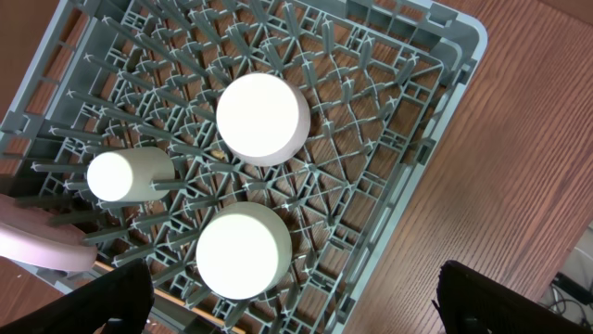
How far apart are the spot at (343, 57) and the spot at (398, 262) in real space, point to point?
roughly 29.6 centimetres
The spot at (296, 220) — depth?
41.9 centimetres from the camera.
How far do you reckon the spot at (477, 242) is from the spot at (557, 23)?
Close to 30.9 centimetres.
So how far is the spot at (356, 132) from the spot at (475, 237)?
Just about 21.4 centimetres.
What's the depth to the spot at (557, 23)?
I'd say 39.5 centimetres.
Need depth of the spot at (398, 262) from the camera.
The depth is 41.6 centimetres.
